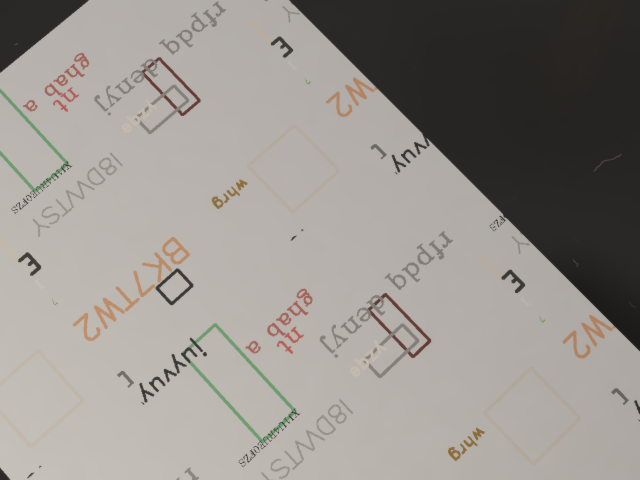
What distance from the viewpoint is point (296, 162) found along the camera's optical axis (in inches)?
16.97

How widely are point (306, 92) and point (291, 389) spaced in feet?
0.40

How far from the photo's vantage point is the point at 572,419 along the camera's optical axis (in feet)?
1.34

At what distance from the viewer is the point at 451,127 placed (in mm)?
436

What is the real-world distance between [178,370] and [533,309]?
5.55 inches

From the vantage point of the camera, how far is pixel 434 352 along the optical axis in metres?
0.41

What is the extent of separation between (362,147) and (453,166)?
3.8 cm

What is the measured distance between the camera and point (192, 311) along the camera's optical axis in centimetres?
41.7

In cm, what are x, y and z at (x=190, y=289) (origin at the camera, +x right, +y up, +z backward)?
(-5.1, -1.9, -41.9)

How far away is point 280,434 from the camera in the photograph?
407 mm

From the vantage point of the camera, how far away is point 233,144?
432 millimetres

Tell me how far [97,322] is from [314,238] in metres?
0.09

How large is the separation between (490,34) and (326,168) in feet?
0.30

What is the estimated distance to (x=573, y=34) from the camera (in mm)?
446

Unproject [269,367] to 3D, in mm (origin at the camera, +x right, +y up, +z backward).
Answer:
(-20, -49, -412)

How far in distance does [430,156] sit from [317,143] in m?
0.05

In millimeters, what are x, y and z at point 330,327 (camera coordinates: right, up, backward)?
(4, -34, -416)

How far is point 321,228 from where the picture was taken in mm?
425

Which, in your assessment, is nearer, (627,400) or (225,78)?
(627,400)
